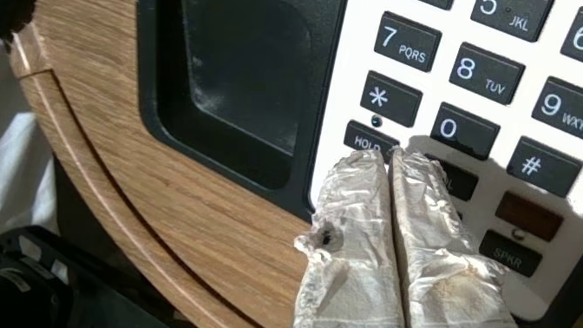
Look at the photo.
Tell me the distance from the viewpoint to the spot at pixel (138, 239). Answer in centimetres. 26.9 centimetres
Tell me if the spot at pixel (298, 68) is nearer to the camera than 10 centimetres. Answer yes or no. no
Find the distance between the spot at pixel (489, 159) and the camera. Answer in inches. 5.2 inches
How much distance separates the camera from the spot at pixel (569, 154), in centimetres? 12.2 centimetres
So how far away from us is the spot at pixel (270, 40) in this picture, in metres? 0.165 metres
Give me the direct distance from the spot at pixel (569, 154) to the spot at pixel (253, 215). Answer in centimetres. 13.4 centimetres
